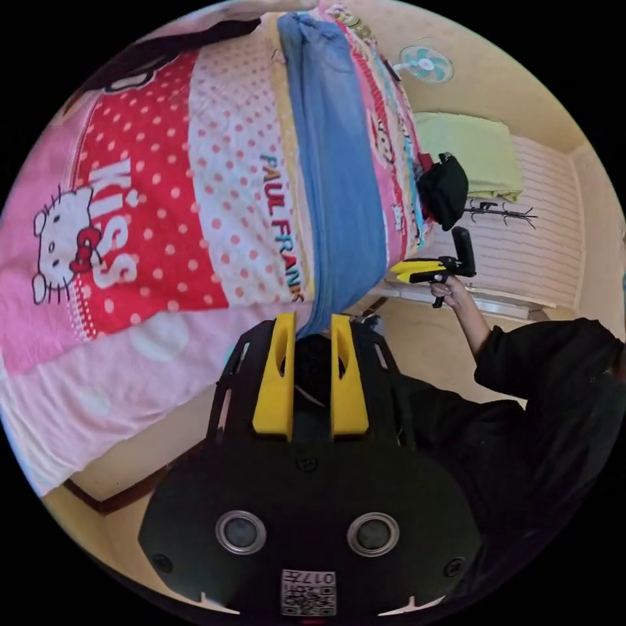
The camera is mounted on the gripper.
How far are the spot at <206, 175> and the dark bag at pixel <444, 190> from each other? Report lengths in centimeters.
It comes to 90.6 cm.
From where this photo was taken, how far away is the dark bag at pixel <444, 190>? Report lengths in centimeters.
It's roughly 56.0 cm from the lens.
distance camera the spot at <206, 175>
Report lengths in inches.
The camera is 4.3 in from the spot at <206, 175>.
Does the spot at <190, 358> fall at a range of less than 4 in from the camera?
no
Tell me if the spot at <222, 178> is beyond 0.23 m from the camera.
no
